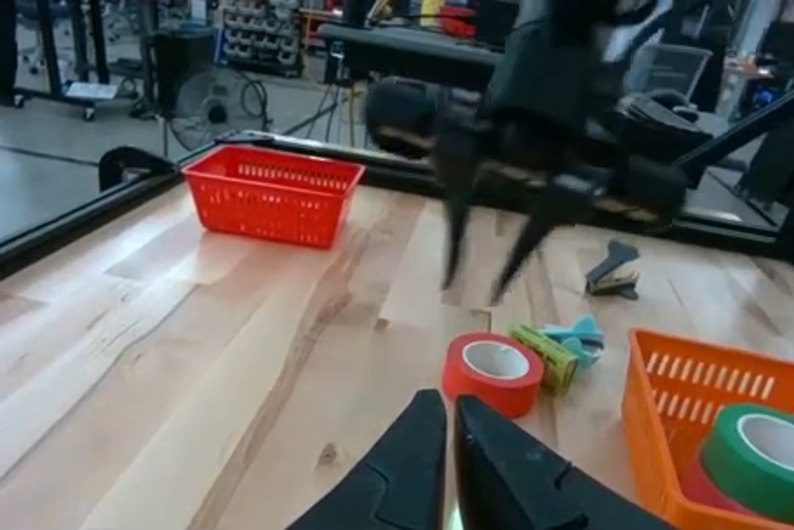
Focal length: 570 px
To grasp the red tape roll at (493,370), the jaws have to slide right.
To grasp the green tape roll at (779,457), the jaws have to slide right.
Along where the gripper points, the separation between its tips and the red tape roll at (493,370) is 21.3 cm.
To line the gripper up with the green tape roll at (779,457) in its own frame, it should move 16.6 cm to the right and 9.3 cm down.
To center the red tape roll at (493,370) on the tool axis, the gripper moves 4.6 cm to the right and 9.0 cm down.
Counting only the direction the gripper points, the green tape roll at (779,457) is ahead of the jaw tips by 12.5 cm.
